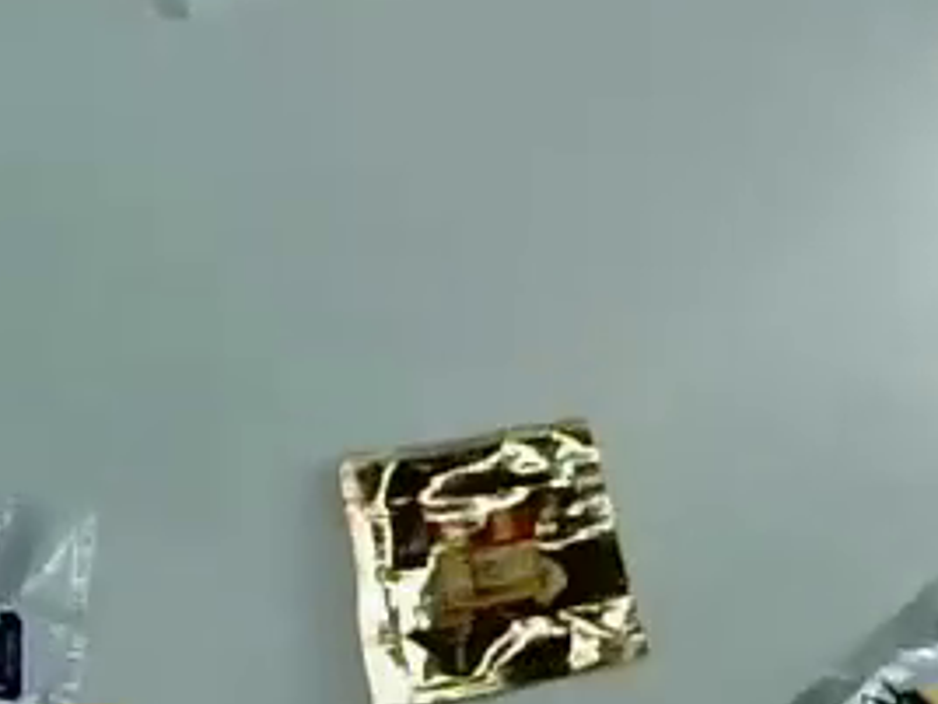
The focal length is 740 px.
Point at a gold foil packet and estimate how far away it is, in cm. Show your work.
Location: (491, 579)
Opposite edges: (358, 587), (616, 540)
Size in pixels = √((616 - 358)² + (587 - 540)²) = 262 px
Physical size ≈ 6.2 cm
Depth = focal length × physical size / size in pixels = 740 × 6.2 / 262 = 17.5 cm
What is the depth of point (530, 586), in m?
0.17
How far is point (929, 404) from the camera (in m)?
0.20
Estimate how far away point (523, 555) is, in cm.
17.1
